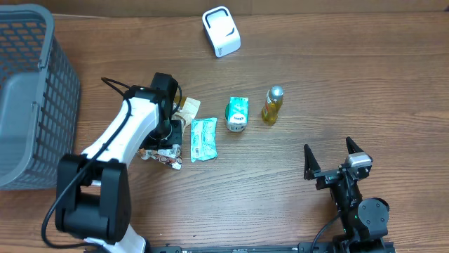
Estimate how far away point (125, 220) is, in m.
0.490
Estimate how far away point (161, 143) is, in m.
0.778
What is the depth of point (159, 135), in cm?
73.8
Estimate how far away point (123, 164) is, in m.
0.454
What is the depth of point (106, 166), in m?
0.448
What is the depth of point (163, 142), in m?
0.776
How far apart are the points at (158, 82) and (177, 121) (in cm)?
13.3
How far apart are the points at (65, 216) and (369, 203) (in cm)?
51.7
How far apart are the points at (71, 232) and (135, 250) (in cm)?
20.5
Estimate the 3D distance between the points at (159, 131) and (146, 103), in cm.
13.9
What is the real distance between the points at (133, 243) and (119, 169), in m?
0.253
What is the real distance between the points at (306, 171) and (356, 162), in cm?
11.4
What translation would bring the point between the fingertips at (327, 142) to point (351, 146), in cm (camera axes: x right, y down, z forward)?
5.2, 0.9, -1.3
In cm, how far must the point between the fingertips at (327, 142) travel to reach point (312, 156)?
6.3
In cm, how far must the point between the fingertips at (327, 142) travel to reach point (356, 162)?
7.9
